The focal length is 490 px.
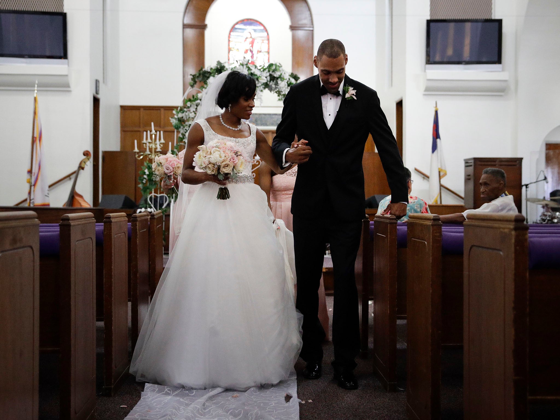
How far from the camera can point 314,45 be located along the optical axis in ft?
39.3

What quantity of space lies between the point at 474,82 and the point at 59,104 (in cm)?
793

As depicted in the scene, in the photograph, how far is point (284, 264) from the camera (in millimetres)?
2971

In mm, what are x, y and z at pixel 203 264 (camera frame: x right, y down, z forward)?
(-432, 311, 2756)

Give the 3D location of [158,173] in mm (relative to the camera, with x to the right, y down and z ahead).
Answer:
(-1069, -318, 4266)

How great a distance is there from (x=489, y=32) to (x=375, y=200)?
155 inches

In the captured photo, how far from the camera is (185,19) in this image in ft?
38.7

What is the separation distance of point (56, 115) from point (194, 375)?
8139 millimetres

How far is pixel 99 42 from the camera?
10.2 m

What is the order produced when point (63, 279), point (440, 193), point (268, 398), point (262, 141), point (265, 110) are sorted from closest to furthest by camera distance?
point (63, 279), point (268, 398), point (262, 141), point (440, 193), point (265, 110)

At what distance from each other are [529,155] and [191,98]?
6.75 metres

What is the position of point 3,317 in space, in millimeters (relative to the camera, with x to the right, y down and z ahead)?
(-773, 299, 1356)

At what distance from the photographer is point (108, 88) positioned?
10875 mm

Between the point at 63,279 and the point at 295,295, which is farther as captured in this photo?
the point at 295,295

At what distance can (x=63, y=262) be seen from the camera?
1944mm

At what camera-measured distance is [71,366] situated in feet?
6.48

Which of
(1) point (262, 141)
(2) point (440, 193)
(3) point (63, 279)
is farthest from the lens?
(2) point (440, 193)

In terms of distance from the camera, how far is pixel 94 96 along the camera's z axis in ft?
32.5

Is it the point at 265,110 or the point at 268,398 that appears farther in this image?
the point at 265,110

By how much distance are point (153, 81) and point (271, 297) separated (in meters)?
10.2

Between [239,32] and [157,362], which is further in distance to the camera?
[239,32]

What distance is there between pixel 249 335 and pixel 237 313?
13 centimetres

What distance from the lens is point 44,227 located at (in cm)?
323
